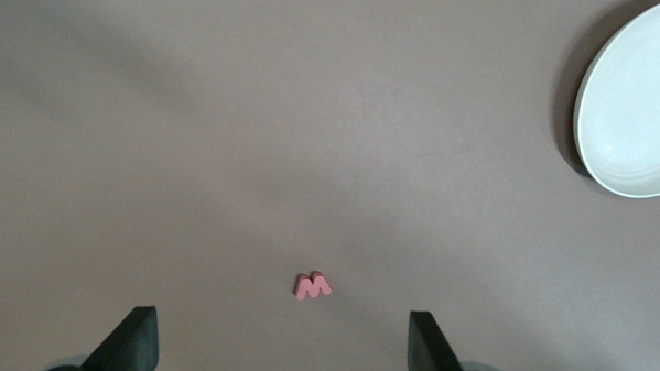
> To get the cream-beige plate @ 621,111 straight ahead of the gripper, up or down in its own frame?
up
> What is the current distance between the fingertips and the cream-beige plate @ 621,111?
44.6 centimetres
